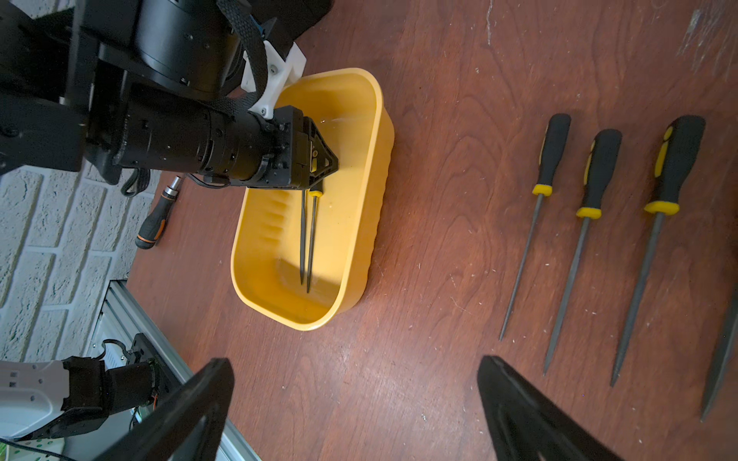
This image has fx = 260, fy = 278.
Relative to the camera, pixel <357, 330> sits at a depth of 28 cm.
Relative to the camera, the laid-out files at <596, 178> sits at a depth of 18 cm.
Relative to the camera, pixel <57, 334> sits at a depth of 57 cm.
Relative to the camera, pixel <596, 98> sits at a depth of 20 cm.
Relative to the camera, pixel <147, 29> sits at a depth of 14 cm.
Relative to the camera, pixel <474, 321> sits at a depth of 22 cm.
